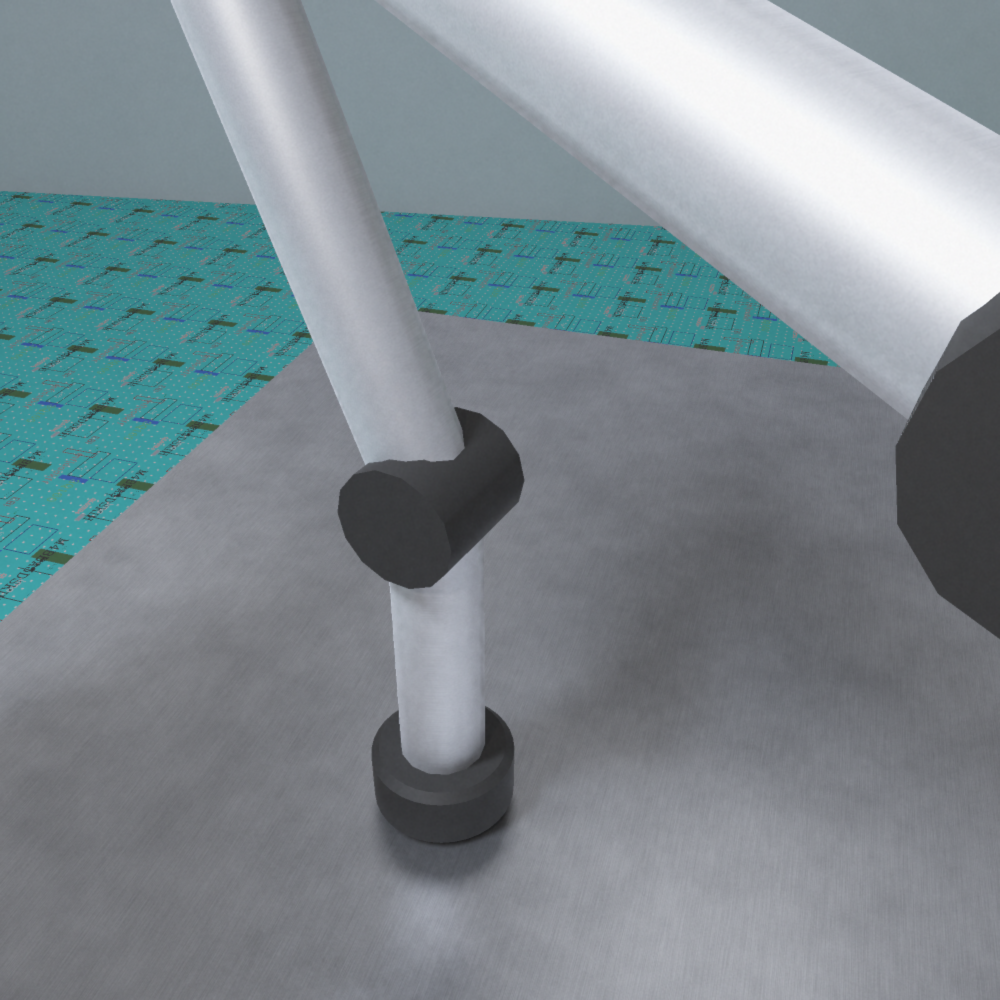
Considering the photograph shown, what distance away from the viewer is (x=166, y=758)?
0.527 metres

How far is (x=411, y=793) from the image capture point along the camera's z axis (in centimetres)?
46.7

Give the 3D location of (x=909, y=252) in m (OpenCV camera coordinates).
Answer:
(0.058, -0.035, 0.142)

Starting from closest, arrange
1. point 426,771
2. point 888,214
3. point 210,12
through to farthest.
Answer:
point 888,214 < point 210,12 < point 426,771

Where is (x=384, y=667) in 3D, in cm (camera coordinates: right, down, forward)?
(-6.8, 9.8, 58.5)

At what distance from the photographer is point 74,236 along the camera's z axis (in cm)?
349.2

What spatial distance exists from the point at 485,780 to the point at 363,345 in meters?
0.220

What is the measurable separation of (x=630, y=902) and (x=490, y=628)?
0.200 m

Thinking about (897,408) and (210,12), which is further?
(210,12)

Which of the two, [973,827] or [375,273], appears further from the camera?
[973,827]

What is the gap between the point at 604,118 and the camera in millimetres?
178

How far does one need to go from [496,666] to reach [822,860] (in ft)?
0.670

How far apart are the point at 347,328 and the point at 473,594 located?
12.7 cm

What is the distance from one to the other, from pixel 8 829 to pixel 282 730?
0.138 meters

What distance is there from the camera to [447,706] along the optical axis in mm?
450

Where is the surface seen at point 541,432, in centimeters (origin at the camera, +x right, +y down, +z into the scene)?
(3.4, -5.5, 81.5)

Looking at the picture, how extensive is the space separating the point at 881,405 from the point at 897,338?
761 millimetres

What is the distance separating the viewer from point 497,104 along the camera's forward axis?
3465mm

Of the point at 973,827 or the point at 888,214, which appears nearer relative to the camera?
the point at 888,214

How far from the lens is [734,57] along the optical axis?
16.2 centimetres

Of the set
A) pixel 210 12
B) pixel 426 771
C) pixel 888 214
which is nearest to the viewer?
pixel 888 214

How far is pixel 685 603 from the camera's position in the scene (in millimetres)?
635

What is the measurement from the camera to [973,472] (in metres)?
0.130
